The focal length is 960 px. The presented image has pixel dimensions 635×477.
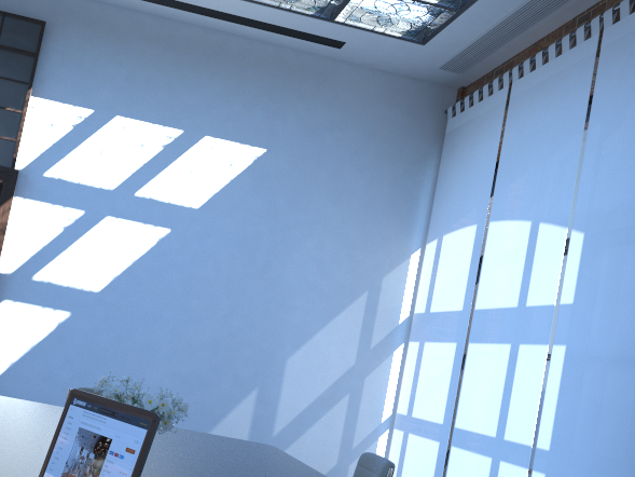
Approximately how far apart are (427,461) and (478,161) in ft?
7.78

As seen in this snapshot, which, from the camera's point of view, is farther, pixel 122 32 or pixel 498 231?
pixel 122 32

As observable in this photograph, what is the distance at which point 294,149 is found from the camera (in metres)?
8.35

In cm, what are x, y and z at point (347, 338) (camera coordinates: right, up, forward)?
(26, -87, 830)

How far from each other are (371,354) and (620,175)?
332 cm

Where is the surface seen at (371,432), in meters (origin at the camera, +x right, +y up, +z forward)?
(0.46, -1.67, 8.27)

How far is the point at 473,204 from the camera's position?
7591mm

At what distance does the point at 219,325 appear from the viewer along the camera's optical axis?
8041 millimetres

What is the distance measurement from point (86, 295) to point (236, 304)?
1.27 m

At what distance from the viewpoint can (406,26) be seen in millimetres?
7554

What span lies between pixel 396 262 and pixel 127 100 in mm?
2711

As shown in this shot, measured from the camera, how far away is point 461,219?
7.77 m

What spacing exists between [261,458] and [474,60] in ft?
15.1

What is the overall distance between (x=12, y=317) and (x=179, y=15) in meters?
2.89

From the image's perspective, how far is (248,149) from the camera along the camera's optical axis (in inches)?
325

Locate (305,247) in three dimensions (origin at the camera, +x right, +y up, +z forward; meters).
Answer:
(-0.11, -0.08, 8.29)

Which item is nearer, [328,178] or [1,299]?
[1,299]

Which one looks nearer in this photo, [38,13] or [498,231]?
[498,231]

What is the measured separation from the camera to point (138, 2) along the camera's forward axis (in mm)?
7933

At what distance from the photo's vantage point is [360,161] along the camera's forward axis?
8.49 m

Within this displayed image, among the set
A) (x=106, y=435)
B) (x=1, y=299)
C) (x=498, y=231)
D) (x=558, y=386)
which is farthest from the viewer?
(x=1, y=299)

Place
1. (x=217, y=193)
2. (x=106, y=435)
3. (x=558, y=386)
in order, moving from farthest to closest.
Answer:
(x=217, y=193) > (x=558, y=386) > (x=106, y=435)

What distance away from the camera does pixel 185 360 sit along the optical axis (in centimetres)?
794
